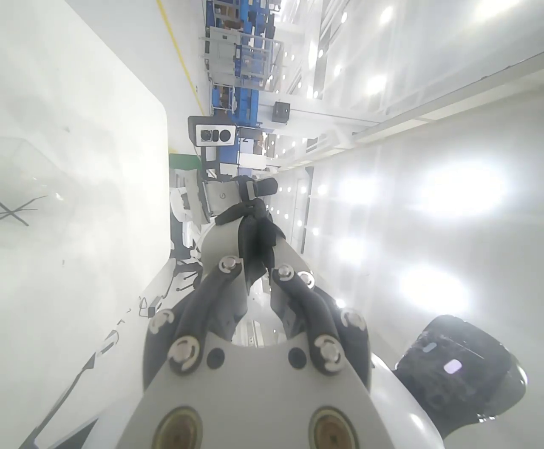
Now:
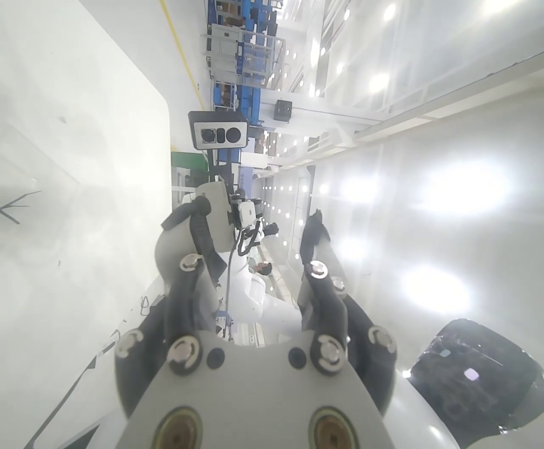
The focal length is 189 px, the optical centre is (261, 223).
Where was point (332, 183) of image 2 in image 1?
[330, 184]
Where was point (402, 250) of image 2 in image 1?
[400, 250]
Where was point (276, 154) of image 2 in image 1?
[274, 155]
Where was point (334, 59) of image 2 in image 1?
[331, 61]
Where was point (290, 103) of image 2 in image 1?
[288, 104]
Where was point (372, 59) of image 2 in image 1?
[369, 61]
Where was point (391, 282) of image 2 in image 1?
[389, 282]
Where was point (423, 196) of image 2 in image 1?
[421, 196]
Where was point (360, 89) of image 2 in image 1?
[358, 90]
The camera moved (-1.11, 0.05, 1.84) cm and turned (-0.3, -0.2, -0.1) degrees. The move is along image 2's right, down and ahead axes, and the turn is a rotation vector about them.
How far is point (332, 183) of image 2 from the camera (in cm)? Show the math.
Match in image 1: (330, 184)
Lens distortion: small
Without the rotation = (330, 184) rotated by (0.3, 0.2, 0.1) degrees = (331, 183)
Shift in x = 331 - 332 = -1 px, too small to triangulate
Estimated depth ≈ 548.1 cm
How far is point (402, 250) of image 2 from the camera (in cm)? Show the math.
Match in image 1: (400, 250)
Lens distortion: small
Without the rotation = (400, 250) rotated by (0.3, 0.2, 0.1) degrees = (401, 249)
Shift in x = 401 - 402 = -1 px, too small to triangulate
Estimated depth ≈ 320.8 cm
